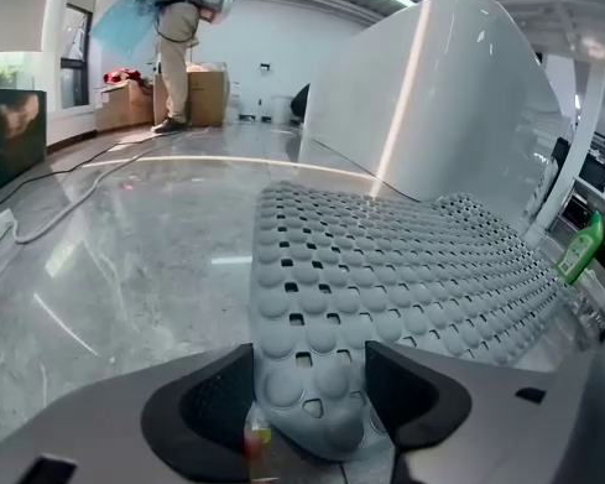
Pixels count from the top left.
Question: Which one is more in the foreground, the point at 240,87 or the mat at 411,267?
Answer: The mat at 411,267, I think.

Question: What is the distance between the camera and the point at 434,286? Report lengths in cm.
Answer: The depth is 16.9 centimetres.

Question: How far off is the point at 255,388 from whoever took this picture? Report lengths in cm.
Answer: 9.1 centimetres.

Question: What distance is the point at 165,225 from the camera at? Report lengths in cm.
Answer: It's about 19.2 centimetres away.

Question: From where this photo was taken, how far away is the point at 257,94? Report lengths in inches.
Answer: The camera is 121.6 inches from the point at 257,94.

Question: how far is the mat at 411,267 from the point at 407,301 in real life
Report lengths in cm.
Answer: It comes to 5.6 centimetres.

